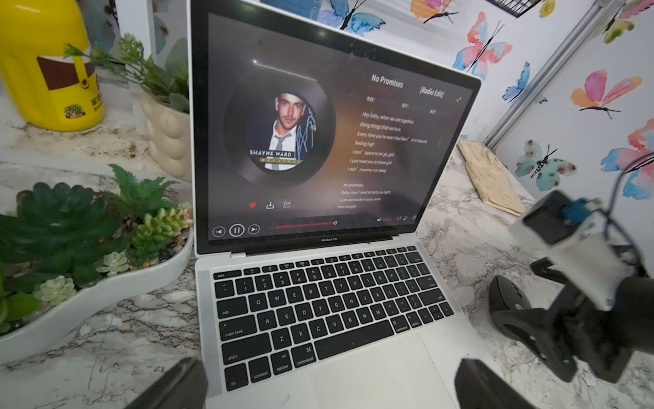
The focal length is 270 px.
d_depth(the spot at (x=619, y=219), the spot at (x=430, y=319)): 29.1 cm
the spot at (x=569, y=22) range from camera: 63.9 cm
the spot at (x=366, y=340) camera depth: 27.3 cm
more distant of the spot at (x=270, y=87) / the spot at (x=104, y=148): the spot at (x=104, y=148)
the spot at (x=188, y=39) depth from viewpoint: 18.7 cm
